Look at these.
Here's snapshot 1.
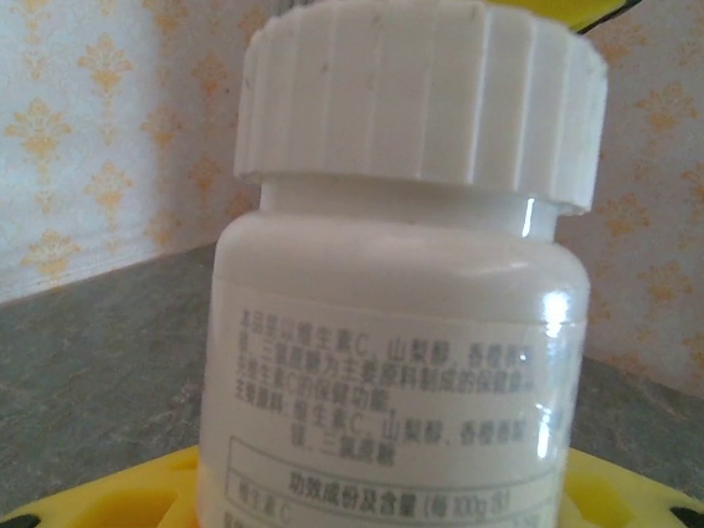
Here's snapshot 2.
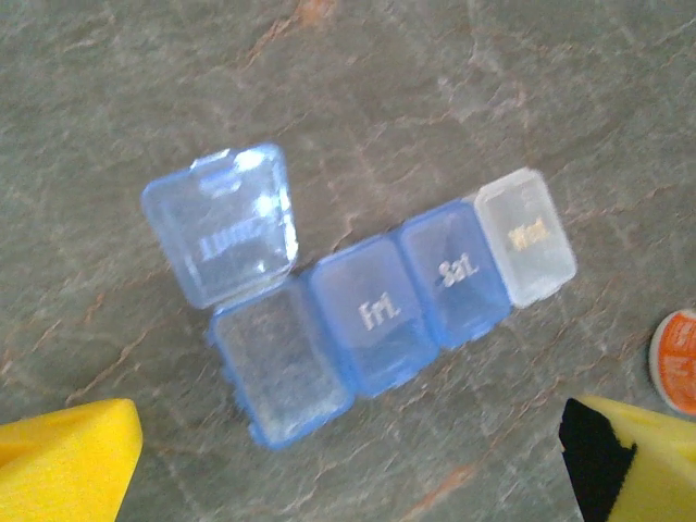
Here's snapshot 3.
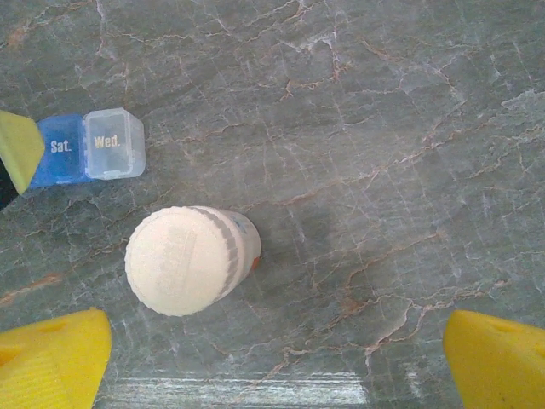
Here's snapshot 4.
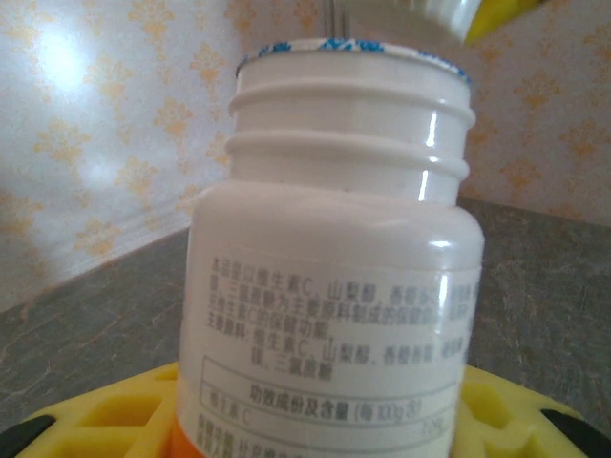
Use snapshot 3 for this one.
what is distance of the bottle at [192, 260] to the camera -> That's 12.1 centimeters.
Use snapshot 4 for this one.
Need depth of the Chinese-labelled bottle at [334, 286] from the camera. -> Somewhere near 4.8 centimeters.
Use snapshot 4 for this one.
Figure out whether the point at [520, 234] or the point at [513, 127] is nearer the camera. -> That's the point at [520, 234].
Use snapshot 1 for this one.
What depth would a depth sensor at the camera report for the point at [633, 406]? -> It's 48.7 centimeters away.
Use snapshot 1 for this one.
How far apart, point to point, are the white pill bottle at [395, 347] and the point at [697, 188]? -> Around 61.5 centimeters, point to point.
